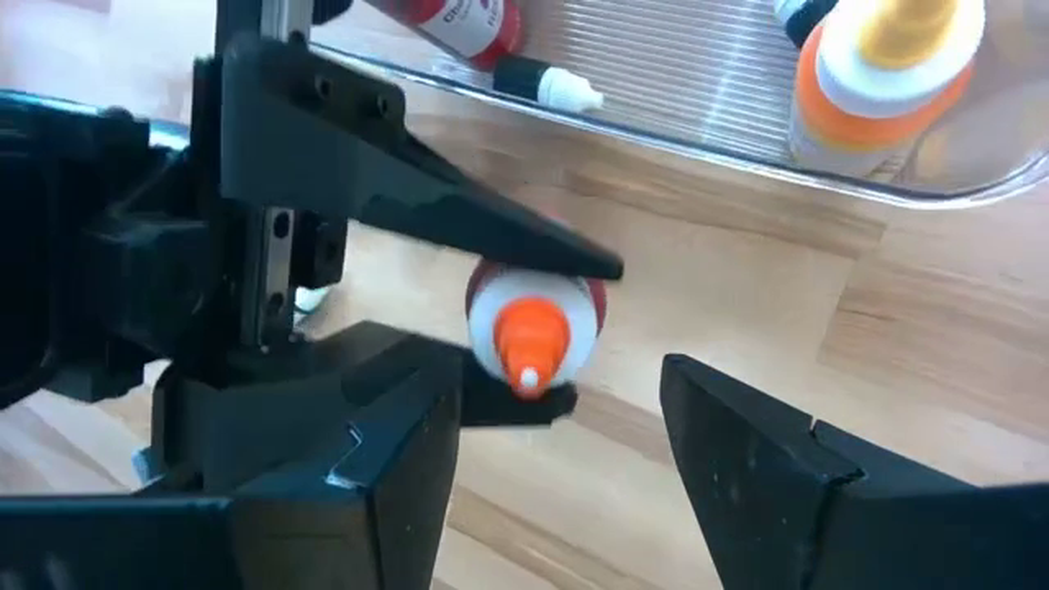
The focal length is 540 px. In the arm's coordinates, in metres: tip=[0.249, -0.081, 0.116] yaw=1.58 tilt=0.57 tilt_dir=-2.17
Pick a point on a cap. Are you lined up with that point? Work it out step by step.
Cap: pixel (533, 333)
Going straight down, the gripper lands at: (573, 384)
Error right in the picture: about -0.005 m
Error up in the picture: about 0.011 m
Picture right, in the arm's axes = (cos(yaw), sin(yaw)) = (cos(1.58), sin(1.58)) = (-0.009, 1.000)
Picture up, in the arm's axes = (-sin(yaw), cos(yaw)) = (-1.000, -0.009)
Move = error right * picture right + error up * picture up = -0.005 * (-0.009, 1.000) + 0.011 * (-1.000, -0.009) = (-0.011, -0.005) m
Goal = tip + move = (0.249, -0.081) + (-0.011, -0.005) = (0.238, -0.086) m
Distance to move = sqrt((-0.011)^2 + (-0.005)^2) = 0.012 m
Lined up (within 0.02 m)? 0.012 < 0.02, so yes
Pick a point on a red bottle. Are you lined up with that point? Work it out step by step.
Red bottle: pixel (471, 25)
Going straight down, the gripper lands at: (573, 384)
Error right in the picture: about -0.075 m
Error up in the picture: about 0.119 m
Picture right, in the arm's axes = (cos(yaw), sin(yaw)) = (cos(1.58), sin(1.58)) = (-0.009, 1.000)
Picture up, in the arm's axes = (-sin(yaw), cos(yaw)) = (-1.000, -0.009)
Move = error right * picture right + error up * picture up = -0.075 * (-0.009, 1.000) + 0.119 * (-1.000, -0.009) = (-0.118, -0.076) m
Goal = tip + move = (0.249, -0.081) + (-0.118, -0.076) = (0.131, -0.157) m
Distance to move = sqrt((-0.118)^2 + (-0.076)^2) = 0.140 m
Lined up (within 0.02 m)? 0.140 >= 0.02, so no
